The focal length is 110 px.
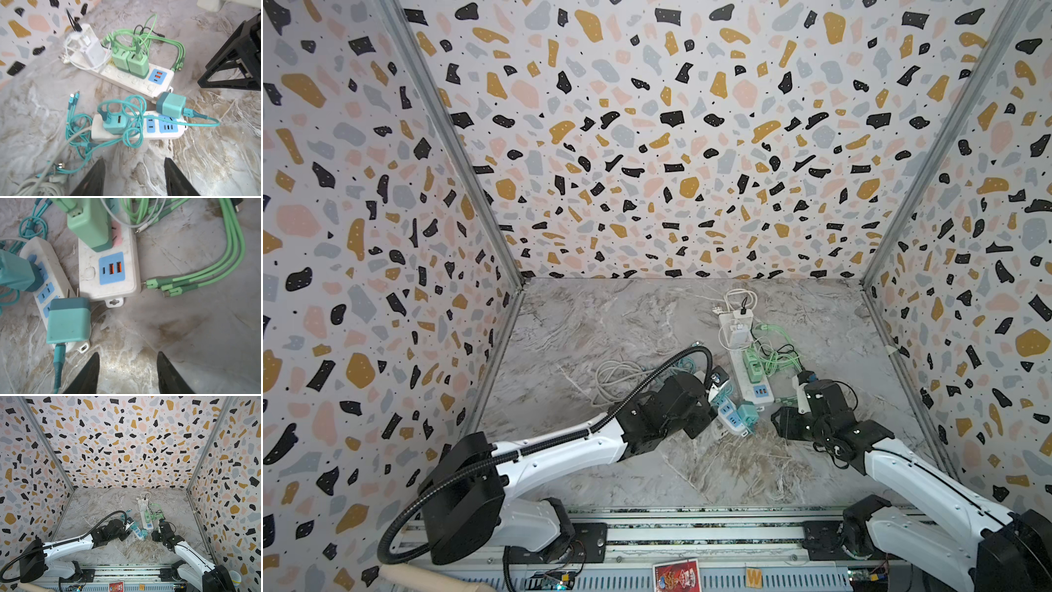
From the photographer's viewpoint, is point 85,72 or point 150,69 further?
point 85,72

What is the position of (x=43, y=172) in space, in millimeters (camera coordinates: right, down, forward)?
(-182, 147, 234)

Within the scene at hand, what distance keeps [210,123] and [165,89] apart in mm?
111

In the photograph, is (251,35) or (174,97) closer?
(251,35)

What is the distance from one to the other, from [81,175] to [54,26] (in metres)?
0.509

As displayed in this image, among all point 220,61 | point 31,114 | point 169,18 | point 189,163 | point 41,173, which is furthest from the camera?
point 169,18

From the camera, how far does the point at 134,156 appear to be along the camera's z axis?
0.719 ft

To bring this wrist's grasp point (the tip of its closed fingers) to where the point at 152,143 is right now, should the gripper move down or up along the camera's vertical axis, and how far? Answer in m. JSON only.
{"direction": "down", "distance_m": 0.035}

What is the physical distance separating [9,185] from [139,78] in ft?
1.199

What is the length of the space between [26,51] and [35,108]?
24.4cm

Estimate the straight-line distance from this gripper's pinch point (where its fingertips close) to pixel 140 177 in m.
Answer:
0.141

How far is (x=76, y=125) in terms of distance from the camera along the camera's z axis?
275mm

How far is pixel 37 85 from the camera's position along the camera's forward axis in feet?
1.190

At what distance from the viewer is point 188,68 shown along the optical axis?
0.278m

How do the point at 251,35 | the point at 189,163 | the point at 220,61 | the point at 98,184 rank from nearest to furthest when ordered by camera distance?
the point at 98,184
the point at 251,35
the point at 220,61
the point at 189,163

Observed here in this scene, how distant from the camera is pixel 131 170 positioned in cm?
21.0

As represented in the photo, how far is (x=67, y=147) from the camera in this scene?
10.15 inches

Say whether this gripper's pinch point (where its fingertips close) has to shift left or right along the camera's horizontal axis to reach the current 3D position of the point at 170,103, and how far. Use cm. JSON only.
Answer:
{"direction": "right", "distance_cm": 6.6}

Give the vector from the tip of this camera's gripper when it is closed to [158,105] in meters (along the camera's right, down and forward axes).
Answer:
(0.047, -0.041, 0.105)

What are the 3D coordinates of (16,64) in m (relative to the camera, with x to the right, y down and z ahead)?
(-0.412, -0.116, 0.424)

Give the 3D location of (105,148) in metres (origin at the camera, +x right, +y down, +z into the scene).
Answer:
(-0.055, 0.103, 0.239)

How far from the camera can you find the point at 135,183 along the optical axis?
20.0 cm

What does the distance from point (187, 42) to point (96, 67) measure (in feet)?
0.872

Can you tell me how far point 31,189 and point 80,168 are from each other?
105 millimetres

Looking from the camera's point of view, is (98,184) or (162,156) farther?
(162,156)

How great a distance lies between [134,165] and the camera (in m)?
0.213

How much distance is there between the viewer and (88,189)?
0.063 m
